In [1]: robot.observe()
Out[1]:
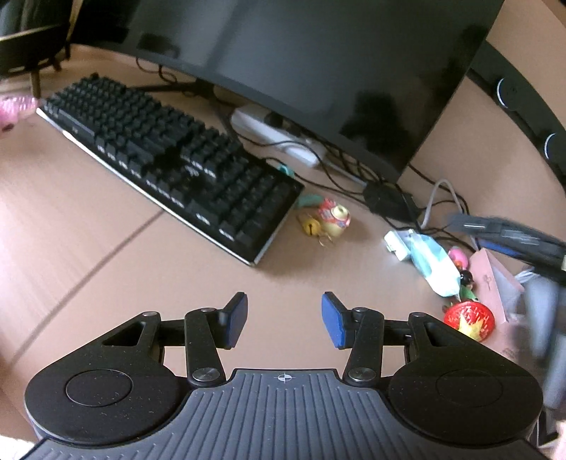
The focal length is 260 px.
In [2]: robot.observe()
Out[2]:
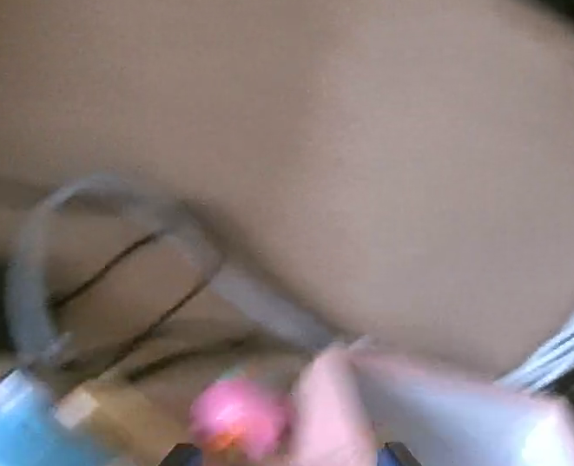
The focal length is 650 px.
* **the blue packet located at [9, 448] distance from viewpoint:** 9 in.
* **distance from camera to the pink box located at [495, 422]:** 17 in.
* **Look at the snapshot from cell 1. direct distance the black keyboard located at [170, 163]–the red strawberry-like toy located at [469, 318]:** 16 in.
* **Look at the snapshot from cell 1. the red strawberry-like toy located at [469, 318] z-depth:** 11 in.
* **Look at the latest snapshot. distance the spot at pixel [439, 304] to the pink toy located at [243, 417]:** 7 in.
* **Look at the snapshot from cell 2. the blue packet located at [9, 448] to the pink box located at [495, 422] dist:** 13 in.
